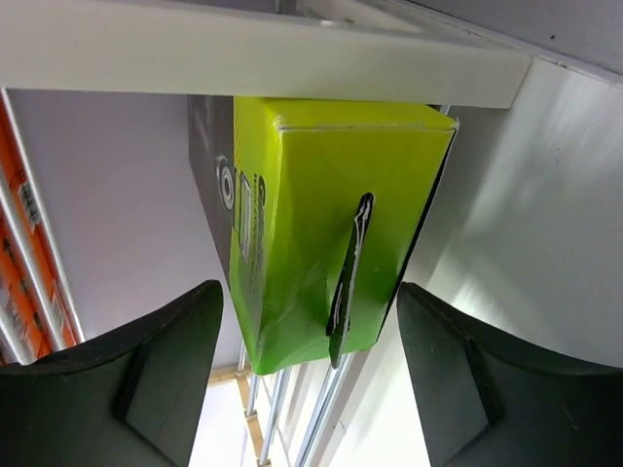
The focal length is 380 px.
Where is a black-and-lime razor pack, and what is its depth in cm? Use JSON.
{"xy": [321, 214], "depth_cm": 11.0}
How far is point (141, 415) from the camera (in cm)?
8.1
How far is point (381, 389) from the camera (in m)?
0.218
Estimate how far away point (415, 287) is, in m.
0.129
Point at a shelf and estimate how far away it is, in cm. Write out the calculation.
Pixel: (263, 53)
Edge pixels: (263, 95), (266, 18)
Apparent span = sqrt((266 - 263)**2 + (95 - 18)**2) = 77 px
True span ~ 1.8 cm
Distance = focal length * true span / apparent span = 380 * 1.8 / 77 = 8.9 cm
